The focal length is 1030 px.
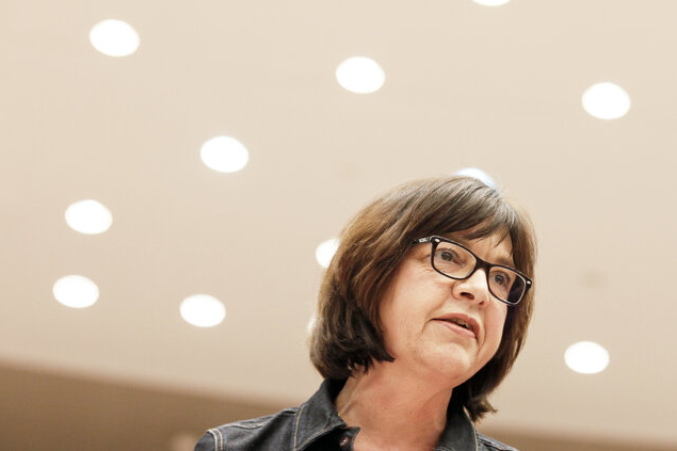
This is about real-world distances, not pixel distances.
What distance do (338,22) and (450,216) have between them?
121 inches

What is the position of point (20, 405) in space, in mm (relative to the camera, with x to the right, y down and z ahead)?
(-2028, 1150, 6629)

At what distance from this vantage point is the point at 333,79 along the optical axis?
15.4 ft

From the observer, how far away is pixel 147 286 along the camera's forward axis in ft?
18.9

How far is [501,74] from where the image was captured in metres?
4.54

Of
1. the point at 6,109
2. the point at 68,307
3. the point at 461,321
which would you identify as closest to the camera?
the point at 461,321

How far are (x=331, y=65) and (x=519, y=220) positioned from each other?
10.5 feet

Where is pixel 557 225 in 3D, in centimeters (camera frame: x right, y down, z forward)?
(112, 0, 522)

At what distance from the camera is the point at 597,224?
518 centimetres

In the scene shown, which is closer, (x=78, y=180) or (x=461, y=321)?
(x=461, y=321)

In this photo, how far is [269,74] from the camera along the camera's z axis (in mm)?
4693

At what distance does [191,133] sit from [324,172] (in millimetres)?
688

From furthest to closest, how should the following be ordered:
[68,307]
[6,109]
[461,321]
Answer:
[68,307]
[6,109]
[461,321]

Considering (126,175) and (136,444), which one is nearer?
(126,175)

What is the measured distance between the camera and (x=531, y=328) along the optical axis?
5.67m

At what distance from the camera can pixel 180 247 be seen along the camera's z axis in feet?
18.3

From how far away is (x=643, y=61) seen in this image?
14.3 ft

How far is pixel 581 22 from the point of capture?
4279 mm

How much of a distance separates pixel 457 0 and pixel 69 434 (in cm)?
414

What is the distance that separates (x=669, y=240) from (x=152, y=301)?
2.81 metres

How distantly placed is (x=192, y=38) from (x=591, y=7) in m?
1.73

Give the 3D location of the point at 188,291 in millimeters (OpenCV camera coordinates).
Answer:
(-840, 369, 5773)
